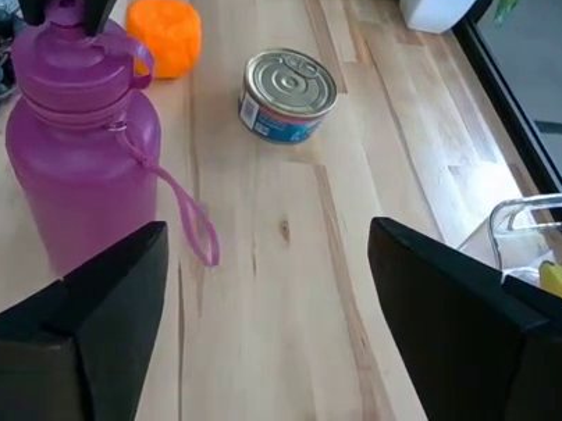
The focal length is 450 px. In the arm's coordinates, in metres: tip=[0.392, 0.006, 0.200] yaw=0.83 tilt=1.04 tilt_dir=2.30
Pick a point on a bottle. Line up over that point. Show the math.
Bottle: pixel (82, 150)
Going straight down, the gripper lands at: (195, 411)
Offset right in the image ≈ -0.068 m
Offset up in the image ≈ 0.072 m
Image right, in the arm's axes = (cos(yaw), sin(yaw)) = (cos(0.83), sin(0.83)) = (0.675, 0.738)
Image up, in the arm's axes = (-sin(yaw), cos(yaw)) = (-0.738, 0.675)
Move = offset right × image right + offset up × image up = -0.068 × (0.675, 0.738) + 0.072 × (-0.738, 0.675) = (-0.099, -0.002) m
New position = tip + move = (0.392, 0.006) + (-0.099, -0.002) = (0.293, 0.004) m
Distance to move = √((-0.099)² + (-0.002)²) = 0.099 m
Already lined up (within 0.02 m)? 0.099 ≥ 0.02, so no
